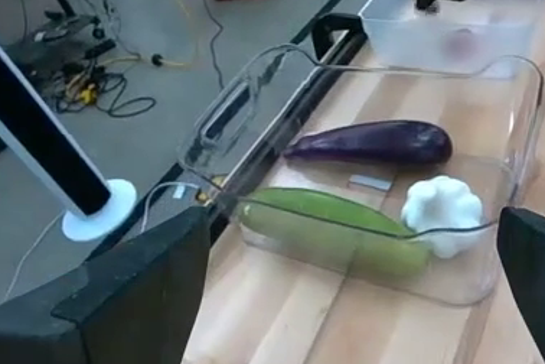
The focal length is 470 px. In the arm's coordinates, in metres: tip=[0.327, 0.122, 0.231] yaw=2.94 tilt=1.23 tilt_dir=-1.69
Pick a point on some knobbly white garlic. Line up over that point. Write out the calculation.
Knobbly white garlic: at (443, 211)
Spot straight below the gripper: below the picture
Offset right in the picture: about 0.042 m
Offset up in the picture: about 0.159 m
Picture right, in the arm's axes = (cos(yaw), sin(yaw)) = (cos(2.94), sin(2.94)) = (-0.980, 0.200)
Picture up, in the arm's axes = (-sin(yaw), cos(yaw)) = (-0.200, -0.980)
Move = offset right * picture right + offset up * picture up = 0.042 * (-0.980, 0.200) + 0.159 * (-0.200, -0.980) = (-0.073, -0.147) m
Target = tip + move = (0.327, 0.122) + (-0.073, -0.147) = (0.254, -0.025) m
Distance to move = sqrt((-0.073)^2 + (-0.147)^2) = 0.164 m
Lined up already (within 0.02 m)? 0.164 >= 0.02, so no
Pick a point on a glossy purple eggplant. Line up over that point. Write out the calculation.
Glossy purple eggplant: at (371, 140)
Spot straight below the gripper: below the picture
Offset right in the picture: about -0.003 m
Offset up in the picture: about 0.258 m
Picture right, in the arm's axes = (cos(yaw), sin(yaw)) = (cos(2.94), sin(2.94)) = (-0.980, 0.200)
Picture up, in the arm's axes = (-sin(yaw), cos(yaw)) = (-0.200, -0.980)
Move = offset right * picture right + offset up * picture up = -0.003 * (-0.980, 0.200) + 0.258 * (-0.200, -0.980) = (-0.049, -0.253) m
Target = tip + move = (0.327, 0.122) + (-0.049, -0.253) = (0.278, -0.131) m
Distance to move = sqrt((-0.049)^2 + (-0.253)^2) = 0.258 m
Lined up already (within 0.02 m)? 0.258 >= 0.02, so no
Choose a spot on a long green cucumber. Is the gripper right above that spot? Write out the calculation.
Long green cucumber: at (332, 227)
Spot straight below the gripper: below the picture
Offset right in the picture: about -0.041 m
Offset up in the picture: about 0.162 m
Picture right, in the arm's axes = (cos(yaw), sin(yaw)) = (cos(2.94), sin(2.94)) = (-0.980, 0.200)
Picture up, in the arm's axes = (-sin(yaw), cos(yaw)) = (-0.200, -0.980)
Move = offset right * picture right + offset up * picture up = -0.041 * (-0.980, 0.200) + 0.162 * (-0.200, -0.980) = (0.008, -0.167) m
Target = tip + move = (0.327, 0.122) + (0.008, -0.167) = (0.335, -0.045) m
Distance to move = sqrt(0.008^2 + (-0.167)^2) = 0.167 m
Lined up (within 0.02 m)? 0.167 >= 0.02, so no
